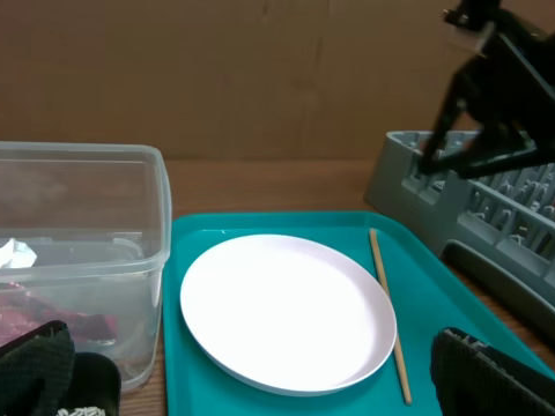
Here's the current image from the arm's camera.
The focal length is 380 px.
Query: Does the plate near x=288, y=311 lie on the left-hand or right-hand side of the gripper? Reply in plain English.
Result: Going by the photo, right.
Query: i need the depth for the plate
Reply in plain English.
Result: I'd say 0.335 m.
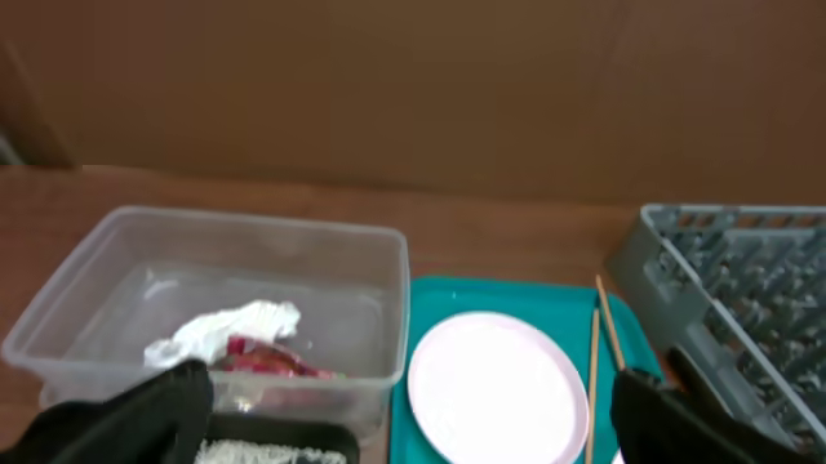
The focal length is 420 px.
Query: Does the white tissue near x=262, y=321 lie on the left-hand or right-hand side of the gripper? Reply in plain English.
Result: Going by the photo, left.
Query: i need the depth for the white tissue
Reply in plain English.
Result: I'd say 0.430 m.
